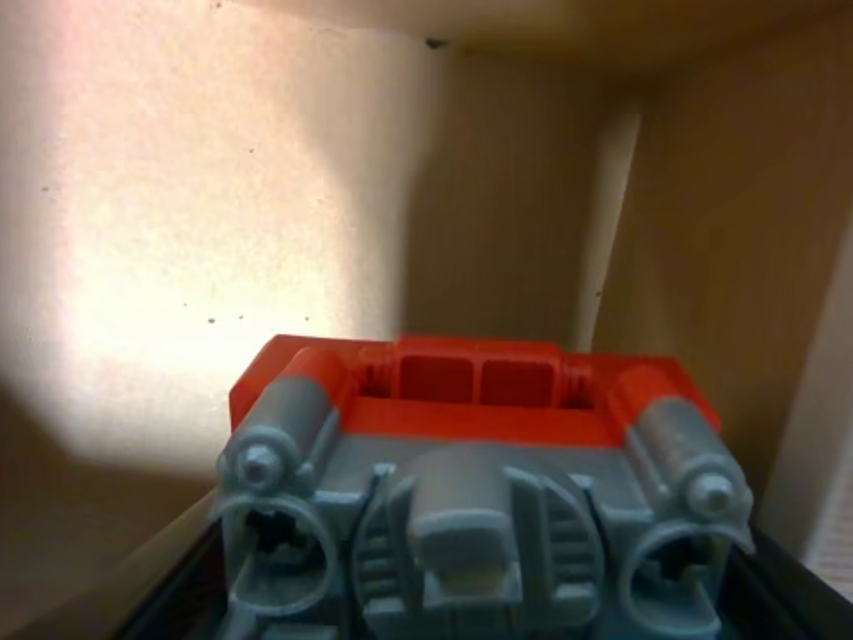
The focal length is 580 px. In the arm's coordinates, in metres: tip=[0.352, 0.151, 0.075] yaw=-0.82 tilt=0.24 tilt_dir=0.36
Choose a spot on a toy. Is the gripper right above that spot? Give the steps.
Toy: at (484, 489)
Spot straight below the gripper: (435, 375)
Error right in the image ≈ 0.000 m
Error up in the image ≈ 0.022 m (measured in the arm's xy plane; from this camera angle, the point appears below the landing spot)
Image right, in the arm's axes = (cos(yaw), sin(yaw)) = (cos(-0.82), sin(-0.82)) = (0.682, -0.731)
Image up, in the arm's axes = (-sin(yaw), cos(yaw)) = (0.731, 0.682)
Move = error right × image right + error up × image up = 0.000 × (0.682, -0.731) + 0.022 × (0.731, 0.682) = (0.016, 0.015) m
New position = tip + move = (0.352, 0.151) + (0.016, 0.015) = (0.368, 0.166) m
Length of the move = √(0.016² + 0.015²) = 0.022 m
Lined up (within 0.02 m)? 0.022 ≥ 0.02, so no
